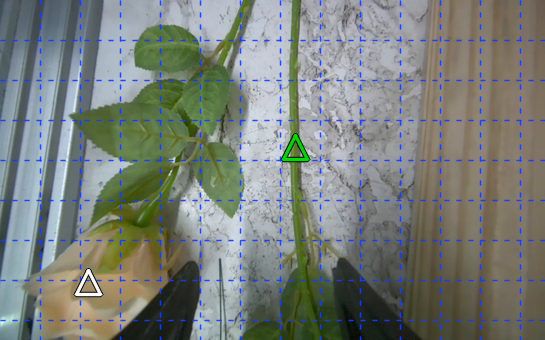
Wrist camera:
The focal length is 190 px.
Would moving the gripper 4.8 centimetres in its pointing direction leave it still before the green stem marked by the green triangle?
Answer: yep
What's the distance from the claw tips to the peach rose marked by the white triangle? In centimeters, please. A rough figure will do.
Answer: 8 centimetres
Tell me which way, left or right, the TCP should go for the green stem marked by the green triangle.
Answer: right
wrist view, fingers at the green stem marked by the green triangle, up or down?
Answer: up
